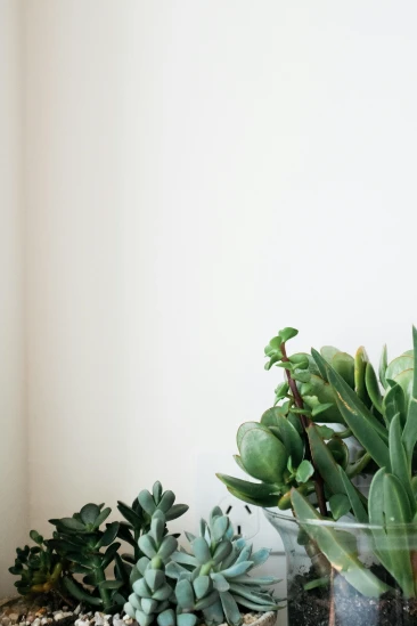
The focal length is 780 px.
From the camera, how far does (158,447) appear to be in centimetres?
83

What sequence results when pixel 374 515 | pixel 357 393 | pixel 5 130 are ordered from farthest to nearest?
pixel 5 130, pixel 357 393, pixel 374 515

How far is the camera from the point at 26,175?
86 cm

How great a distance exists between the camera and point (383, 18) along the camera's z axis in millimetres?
836

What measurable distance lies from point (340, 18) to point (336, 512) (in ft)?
1.73

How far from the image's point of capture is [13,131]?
2.72 ft

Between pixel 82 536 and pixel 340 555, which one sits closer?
pixel 340 555

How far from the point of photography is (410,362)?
2.34 ft

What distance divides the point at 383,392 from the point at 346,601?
0.23 m

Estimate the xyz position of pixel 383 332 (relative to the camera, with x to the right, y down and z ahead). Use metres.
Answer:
(0.18, 0.02, 0.81)

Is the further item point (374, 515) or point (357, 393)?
point (357, 393)

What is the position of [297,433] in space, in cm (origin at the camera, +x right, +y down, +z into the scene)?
(7, 10, 65)

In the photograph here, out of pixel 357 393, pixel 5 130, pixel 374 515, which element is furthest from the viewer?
pixel 5 130

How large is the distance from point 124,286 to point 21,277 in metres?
0.11

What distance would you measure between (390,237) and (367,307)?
8 centimetres

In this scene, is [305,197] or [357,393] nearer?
[357,393]

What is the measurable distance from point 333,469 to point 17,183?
1.49ft

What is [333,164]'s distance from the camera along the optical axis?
0.83 metres

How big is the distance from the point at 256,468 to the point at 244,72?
0.44m

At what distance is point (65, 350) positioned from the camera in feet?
2.79

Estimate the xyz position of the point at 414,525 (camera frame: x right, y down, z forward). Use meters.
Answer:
(0.15, 0.16, 0.58)

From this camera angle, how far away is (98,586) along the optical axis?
0.69 meters

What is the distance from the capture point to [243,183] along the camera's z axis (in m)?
0.84
